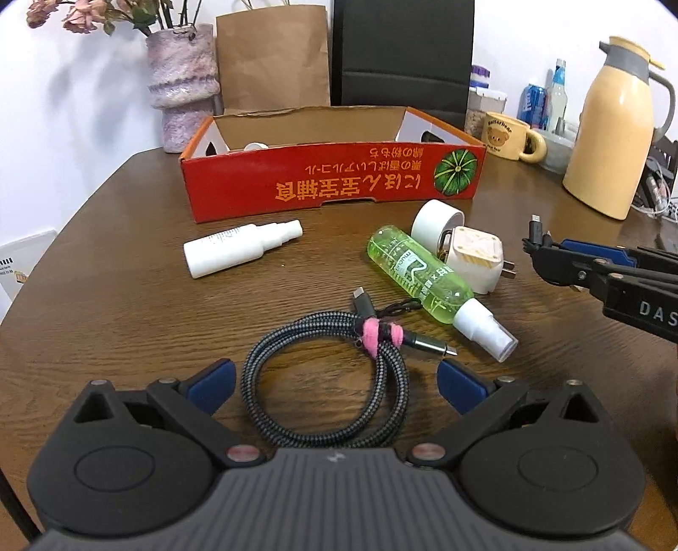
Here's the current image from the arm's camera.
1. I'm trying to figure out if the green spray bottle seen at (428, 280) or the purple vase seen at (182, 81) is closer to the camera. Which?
The green spray bottle
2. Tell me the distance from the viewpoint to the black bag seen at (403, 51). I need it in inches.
17.5 in
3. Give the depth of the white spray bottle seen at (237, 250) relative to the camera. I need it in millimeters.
234 mm
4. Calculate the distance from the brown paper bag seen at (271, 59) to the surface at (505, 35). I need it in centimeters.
56.2 cm
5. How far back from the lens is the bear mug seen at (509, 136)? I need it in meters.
0.494 m
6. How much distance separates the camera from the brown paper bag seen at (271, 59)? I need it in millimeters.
461 mm
